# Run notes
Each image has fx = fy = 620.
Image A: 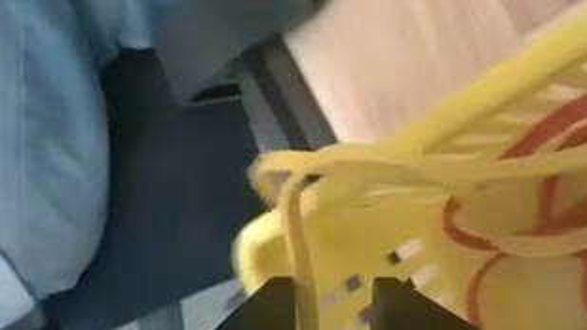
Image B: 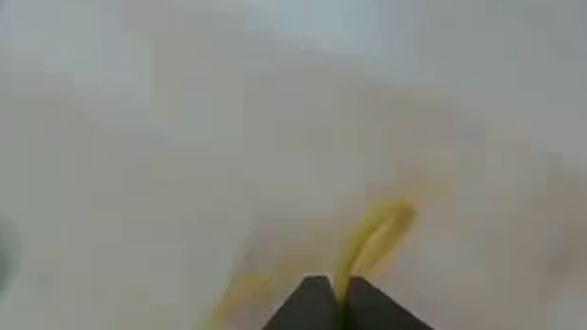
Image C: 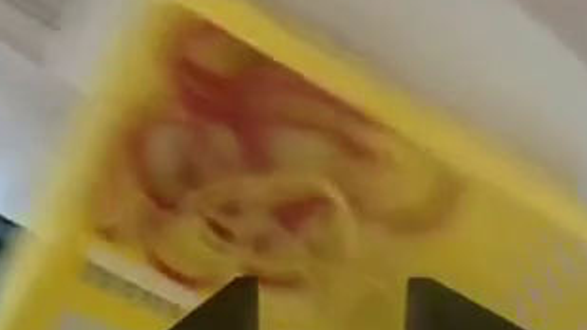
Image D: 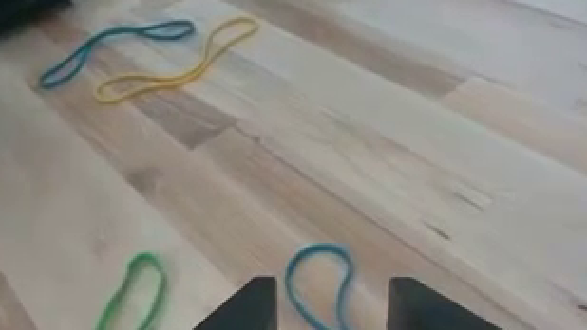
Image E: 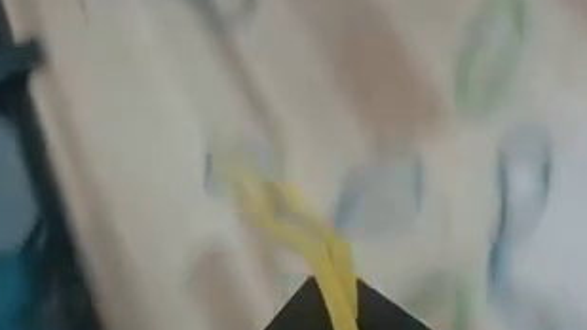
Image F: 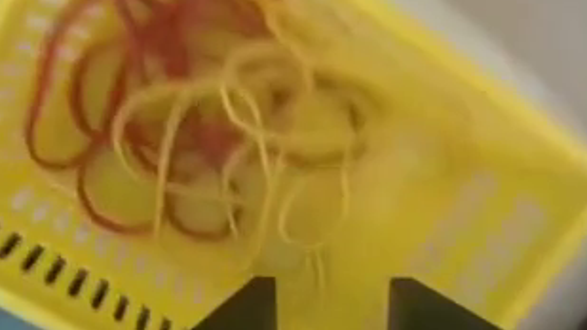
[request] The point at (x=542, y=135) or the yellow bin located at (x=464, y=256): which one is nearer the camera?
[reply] The point at (x=542, y=135)
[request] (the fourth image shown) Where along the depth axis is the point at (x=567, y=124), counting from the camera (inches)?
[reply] 14.1 inches
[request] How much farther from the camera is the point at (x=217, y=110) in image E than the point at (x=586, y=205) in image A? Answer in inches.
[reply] 10.1 inches
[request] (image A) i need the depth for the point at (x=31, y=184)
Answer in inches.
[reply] 21.9 inches
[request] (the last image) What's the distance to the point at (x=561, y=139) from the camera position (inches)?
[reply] 6.3 inches
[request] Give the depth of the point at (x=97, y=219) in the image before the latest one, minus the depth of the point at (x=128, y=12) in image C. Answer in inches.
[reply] 8.5 inches
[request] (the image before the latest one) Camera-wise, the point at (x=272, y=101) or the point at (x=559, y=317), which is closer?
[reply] The point at (x=559, y=317)
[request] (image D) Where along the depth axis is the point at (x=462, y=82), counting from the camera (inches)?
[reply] 15.9 inches
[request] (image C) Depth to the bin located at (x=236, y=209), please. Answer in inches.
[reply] 7.4 inches
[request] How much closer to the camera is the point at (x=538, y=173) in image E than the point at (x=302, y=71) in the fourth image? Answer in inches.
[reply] 4.4 inches
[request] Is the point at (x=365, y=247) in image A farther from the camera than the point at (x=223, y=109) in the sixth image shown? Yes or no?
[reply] No
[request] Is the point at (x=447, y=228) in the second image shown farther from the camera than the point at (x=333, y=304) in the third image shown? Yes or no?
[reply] No
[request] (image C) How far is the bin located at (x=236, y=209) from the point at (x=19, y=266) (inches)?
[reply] 2.8 inches
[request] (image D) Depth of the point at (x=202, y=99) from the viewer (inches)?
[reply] 17.0 inches
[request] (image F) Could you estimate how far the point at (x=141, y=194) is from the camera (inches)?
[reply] 8.0 inches
